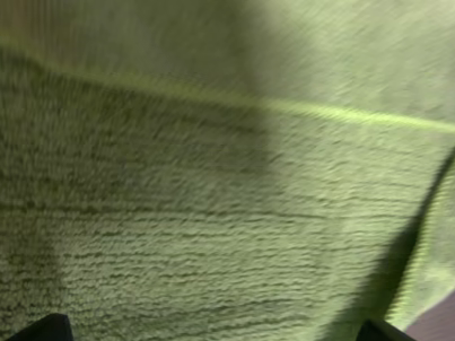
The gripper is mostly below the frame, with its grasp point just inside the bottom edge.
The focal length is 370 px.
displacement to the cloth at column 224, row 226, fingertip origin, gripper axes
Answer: Right by 0.6 cm, then up by 0.6 cm, then forward by 4.6 cm
